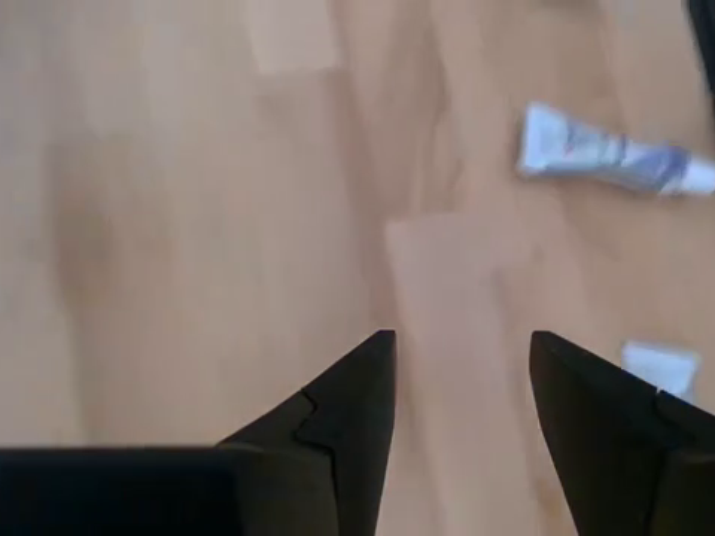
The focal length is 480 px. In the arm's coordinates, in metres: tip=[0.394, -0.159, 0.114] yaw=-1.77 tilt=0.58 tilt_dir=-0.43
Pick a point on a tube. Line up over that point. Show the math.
Tube: pixel (620, 157)
Where the gripper would land: (408, 368)
Gap right in the picture ≈ 0.098 m
Gap up in the picture ≈ 0.098 m
Picture right, in the arm's axes = (cos(yaw), sin(yaw)) = (cos(-1.77), sin(-1.77)) = (-0.198, -0.980)
Picture up, in the arm's axes = (-sin(yaw), cos(yaw)) = (0.980, -0.198)
Move = gap right · picture right + gap up · picture up = 0.098 · (-0.198, -0.980) + 0.098 · (0.980, -0.198) = (0.077, -0.115) m
New position = tip + move = (0.394, -0.159) + (0.077, -0.115) = (0.471, -0.274) m
Distance to move = √(0.077² + (-0.115)²) = 0.138 m
Lined up already (within 0.02 m)? 0.138 ≥ 0.02, so no
